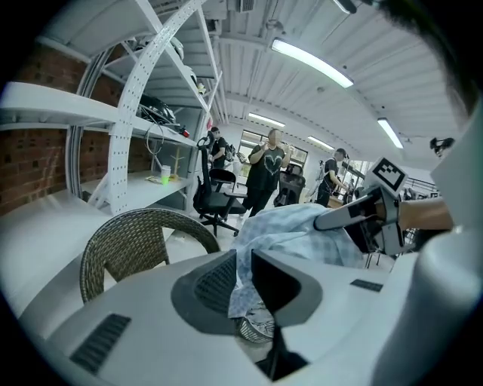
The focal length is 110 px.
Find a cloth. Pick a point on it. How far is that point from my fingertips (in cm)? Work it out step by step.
Where the fingertips would meet: at (249, 246), depth ~ 11.0 cm
Cloth: at (264, 176), depth ~ 153.8 cm
Forward = object depth - fingertip depth = 153.8 - 11.0 = 142.8 cm
Right of the fingertips ~ 30.6 cm
Down from the fingertips ~ -30.9 cm
Distance = sqrt(forward**2 + right**2 + down**2) = sqrt(142.8**2 + 30.6**2 + (-30.9)**2) = 149.3 cm
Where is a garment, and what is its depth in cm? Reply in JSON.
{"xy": [262, 197], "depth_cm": 165.2}
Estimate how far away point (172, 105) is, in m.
1.010
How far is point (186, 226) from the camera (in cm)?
49.7
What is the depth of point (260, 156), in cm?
148.0
